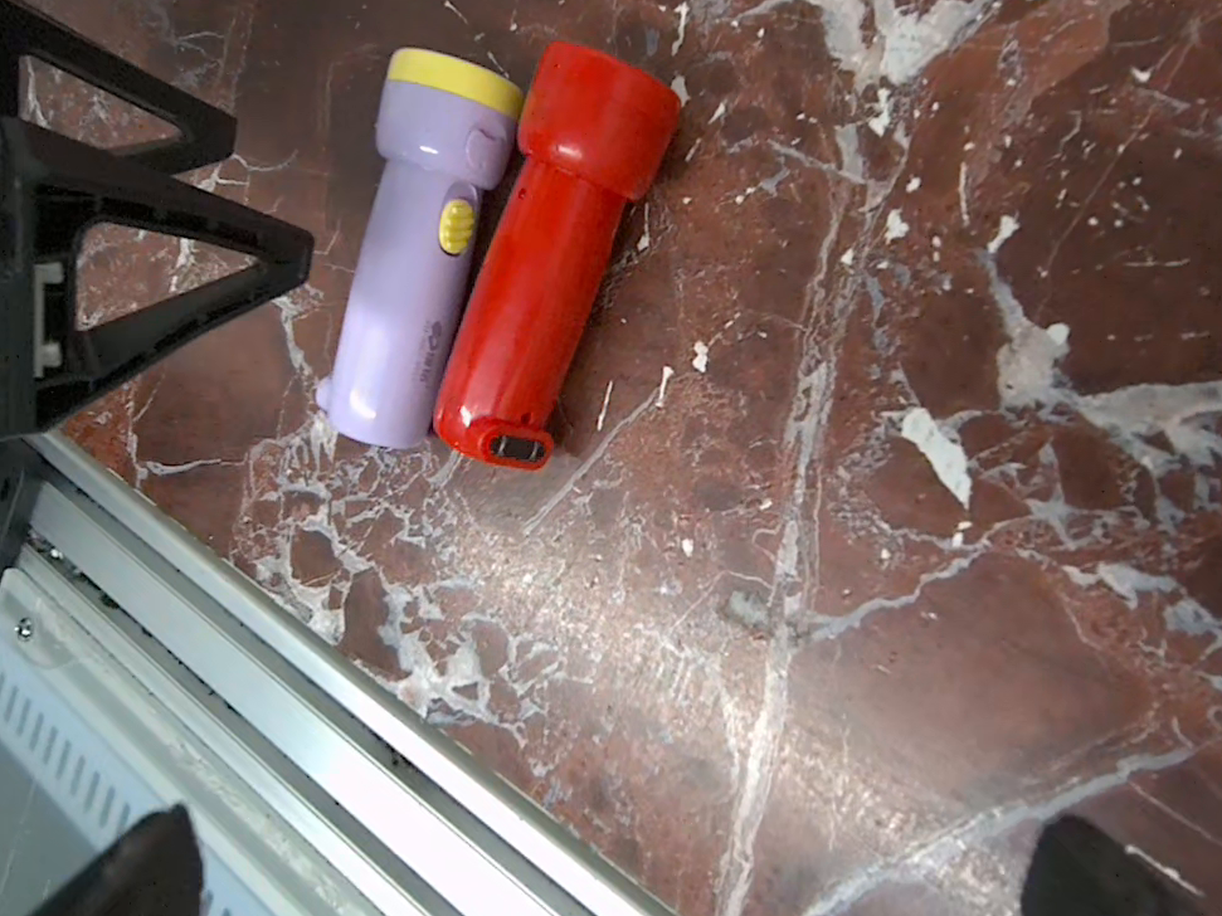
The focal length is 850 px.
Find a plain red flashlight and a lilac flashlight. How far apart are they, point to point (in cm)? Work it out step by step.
Plain red flashlight: at (602, 117), depth ≈ 24.4 cm
Lilac flashlight: at (451, 106), depth ≈ 26.6 cm
Gap across the image ≈ 4.8 cm
Depth gap = 26.6 - 24.4 = 2.2 cm
Straight-line distance = √(gap across the image² + depth gap²) = √(4.8² + 2.2²) = 5.3 cm
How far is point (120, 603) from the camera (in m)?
0.372
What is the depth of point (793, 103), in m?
0.262
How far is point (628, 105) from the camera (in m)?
0.243
